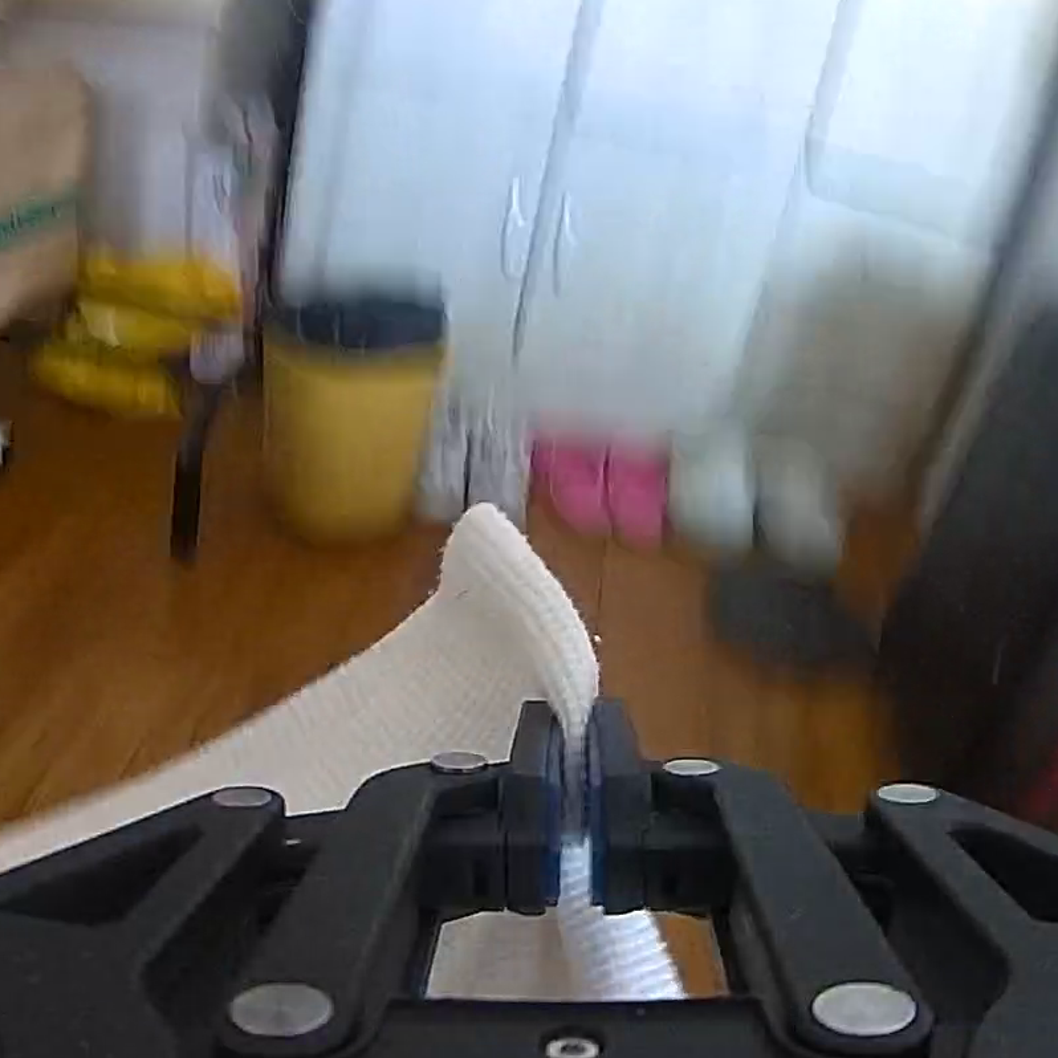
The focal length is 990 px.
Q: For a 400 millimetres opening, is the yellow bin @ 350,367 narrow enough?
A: yes
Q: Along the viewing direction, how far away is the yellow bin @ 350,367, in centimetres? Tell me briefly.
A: The camera is separated from the yellow bin @ 350,367 by 107.8 centimetres.
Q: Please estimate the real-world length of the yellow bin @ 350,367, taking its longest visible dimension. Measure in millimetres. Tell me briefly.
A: At its longest, the yellow bin @ 350,367 measures roughly 297 millimetres.
